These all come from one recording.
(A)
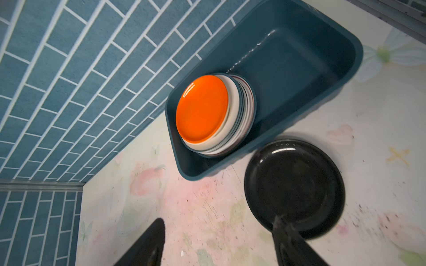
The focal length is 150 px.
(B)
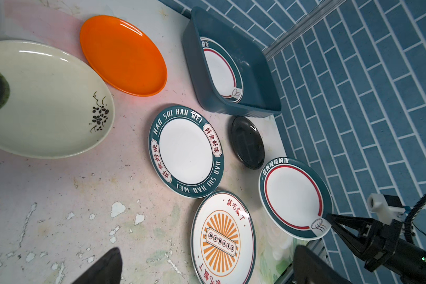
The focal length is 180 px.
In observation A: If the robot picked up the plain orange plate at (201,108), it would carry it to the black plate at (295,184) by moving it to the right in the frame.
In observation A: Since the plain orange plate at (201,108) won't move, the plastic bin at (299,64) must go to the left in the image to meet it.
